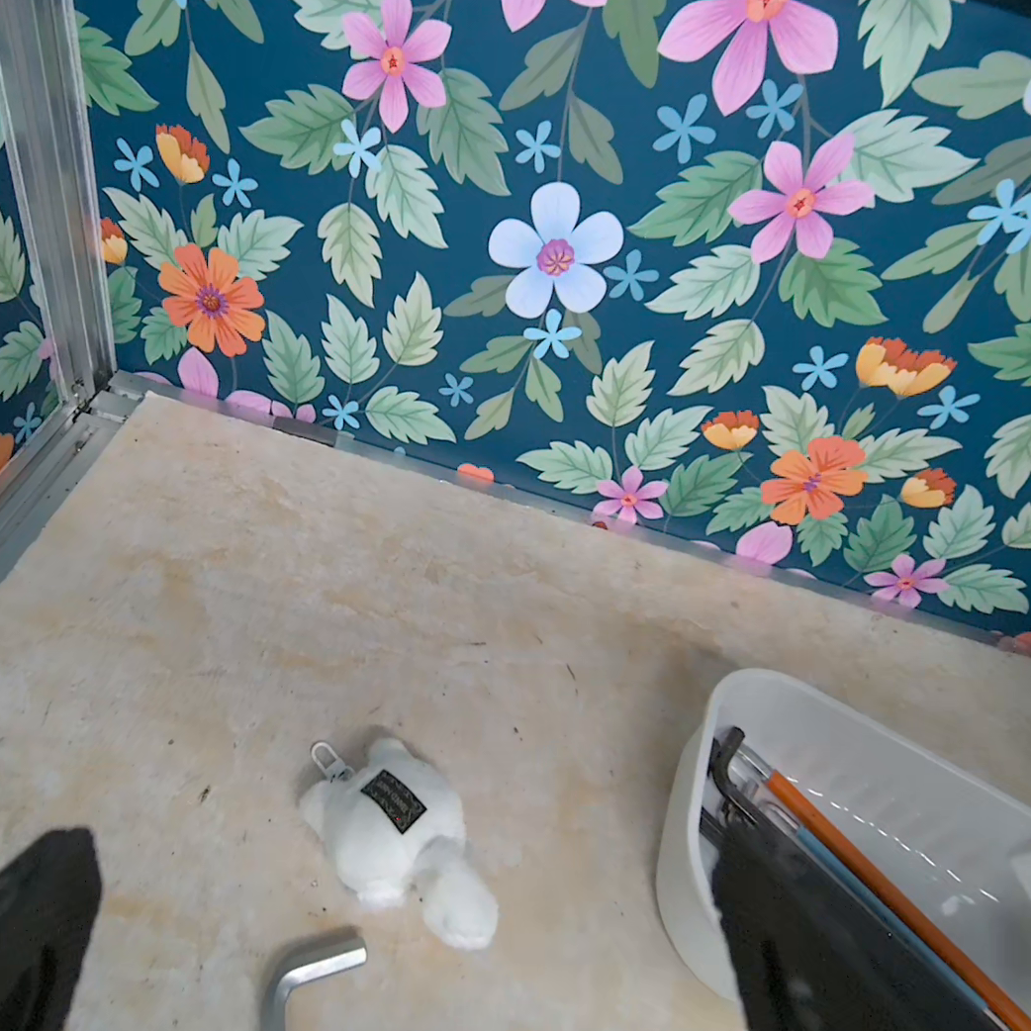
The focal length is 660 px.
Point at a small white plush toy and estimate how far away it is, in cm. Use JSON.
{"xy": [381, 813], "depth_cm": 31.9}
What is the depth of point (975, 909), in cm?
38.2
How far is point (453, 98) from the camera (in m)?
0.41
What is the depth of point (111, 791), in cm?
34.2
